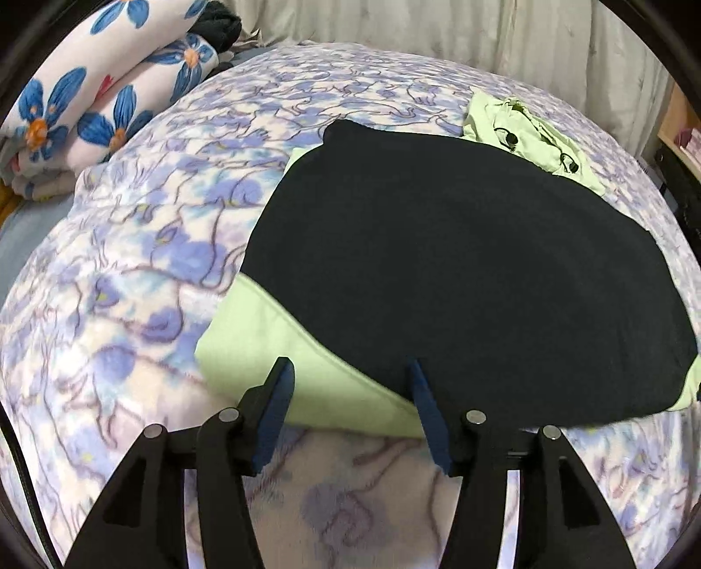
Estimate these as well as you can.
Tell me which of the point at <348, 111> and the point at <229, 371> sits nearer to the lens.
the point at <229, 371>
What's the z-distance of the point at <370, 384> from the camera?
11.7 cm
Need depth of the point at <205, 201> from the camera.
20.6 cm
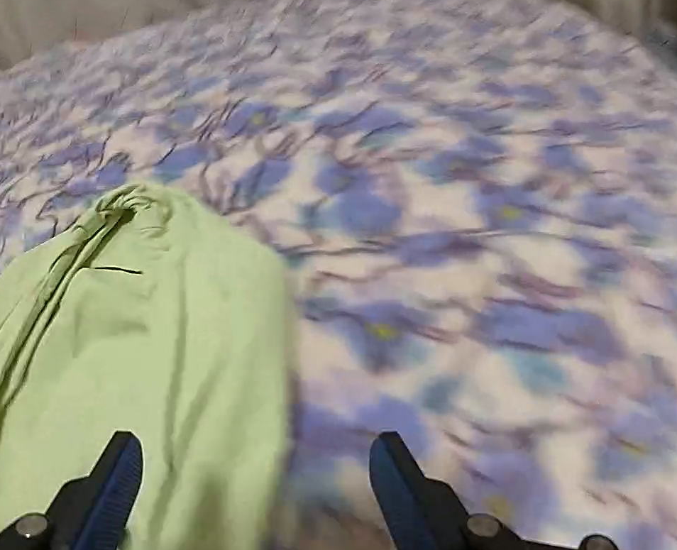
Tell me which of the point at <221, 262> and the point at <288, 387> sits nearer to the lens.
the point at <288, 387>
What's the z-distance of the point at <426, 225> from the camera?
29.4 cm
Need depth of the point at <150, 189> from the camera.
30.8 cm
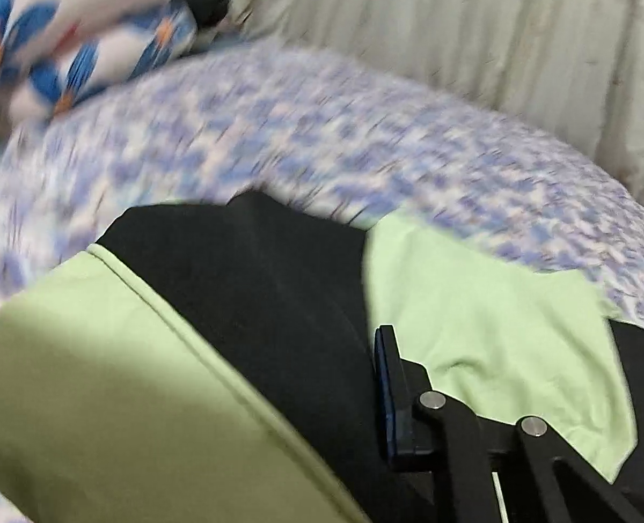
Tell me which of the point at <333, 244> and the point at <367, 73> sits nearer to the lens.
the point at <333, 244>
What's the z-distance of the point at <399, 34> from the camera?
101.2 cm
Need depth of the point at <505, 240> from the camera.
36.8 cm
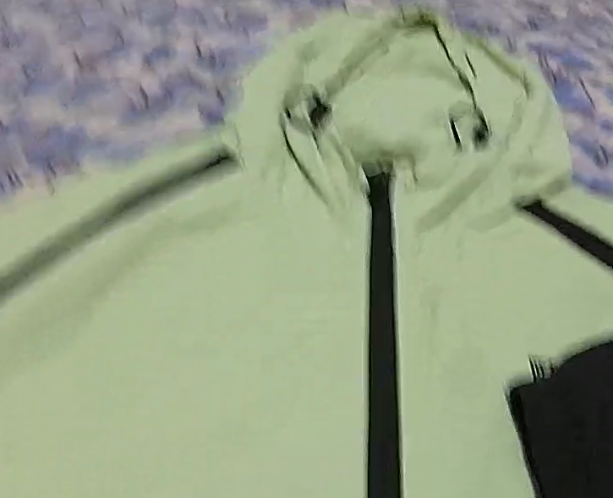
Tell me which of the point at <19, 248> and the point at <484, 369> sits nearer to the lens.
the point at <484, 369>
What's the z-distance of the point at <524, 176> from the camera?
32.4 cm
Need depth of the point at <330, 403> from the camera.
21.4 cm
